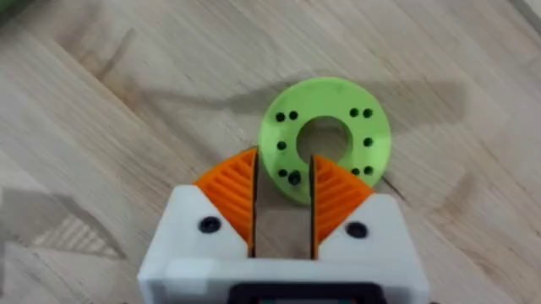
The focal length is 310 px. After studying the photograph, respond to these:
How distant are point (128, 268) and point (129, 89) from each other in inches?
5.37

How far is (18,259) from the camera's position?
0.791ft

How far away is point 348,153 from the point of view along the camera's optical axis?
0.216 m

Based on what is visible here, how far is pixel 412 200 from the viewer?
227 mm

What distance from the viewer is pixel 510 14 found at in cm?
21.5

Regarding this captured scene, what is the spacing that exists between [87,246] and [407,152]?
0.252 metres

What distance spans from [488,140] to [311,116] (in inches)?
5.15

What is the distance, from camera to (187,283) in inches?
4.10

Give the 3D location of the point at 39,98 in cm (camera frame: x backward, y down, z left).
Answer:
(-22.9, -3.7, 17.5)

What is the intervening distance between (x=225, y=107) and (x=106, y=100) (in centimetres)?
8.9

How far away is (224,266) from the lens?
0.108m

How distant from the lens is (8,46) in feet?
0.746

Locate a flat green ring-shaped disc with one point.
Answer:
(325, 134)

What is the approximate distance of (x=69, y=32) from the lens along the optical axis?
22.5 cm

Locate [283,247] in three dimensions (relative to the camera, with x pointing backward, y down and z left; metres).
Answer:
(-0.232, 0.075, -0.007)
